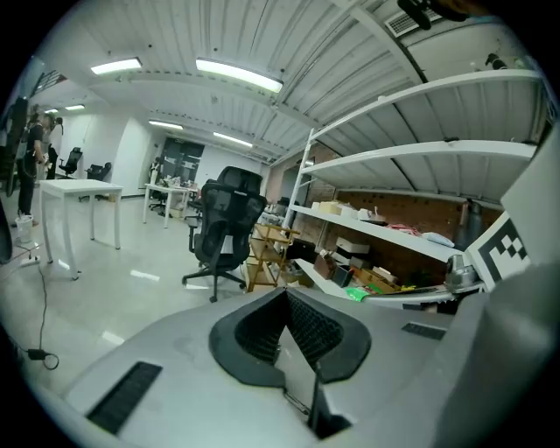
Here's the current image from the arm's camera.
I want to know how far the spot at pixel (171, 242) is from the camera.
Options: 6 feet | 2 feet | 4 feet
Answer: 6 feet
Let me know the depth of the spot at pixel (235, 116).
Options: 35 feet | 69 feet | 9 feet | 18 feet
Answer: 9 feet
i need the depth for the spot at pixel (223, 199)
[feet] No need to be exact.
Answer: 3 feet.
what is distance of the spot at pixel (271, 146) to the camera
Options: 7 feet | 25 feet | 13 feet | 46 feet
Answer: 13 feet
Is the spot at pixel (192, 246) set back farther from the camera than the spot at pixel (226, 276)?
Options: Yes | No
Answer: No
